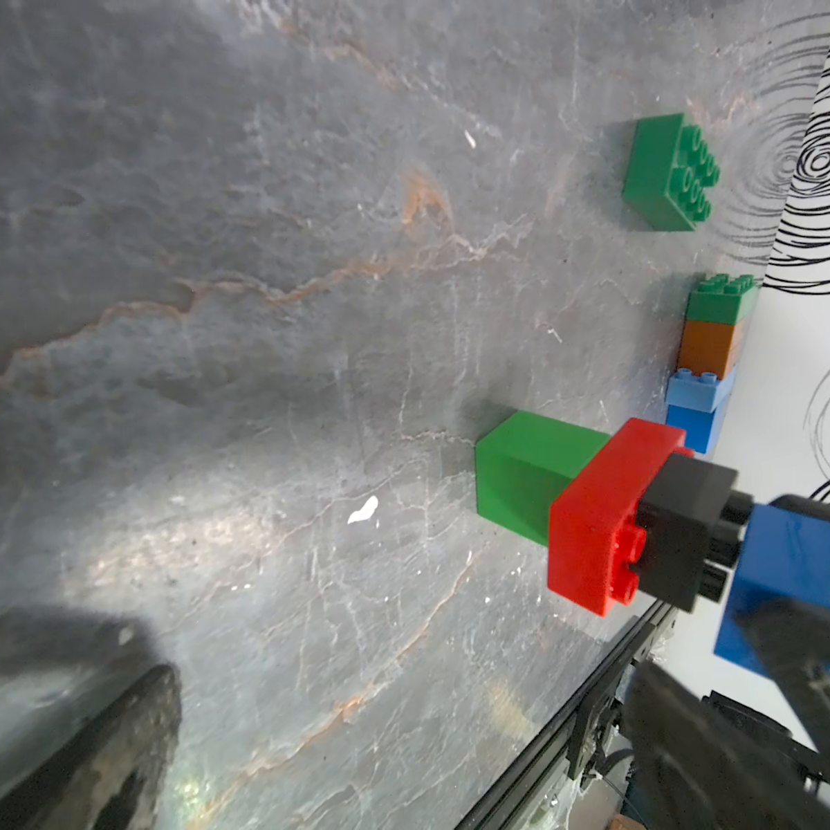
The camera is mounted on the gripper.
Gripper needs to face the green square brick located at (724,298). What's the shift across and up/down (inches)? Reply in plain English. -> I'd say 9.1 inches right and 0.5 inches up.
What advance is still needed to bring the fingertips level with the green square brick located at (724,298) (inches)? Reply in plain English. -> Still 10.5 inches.
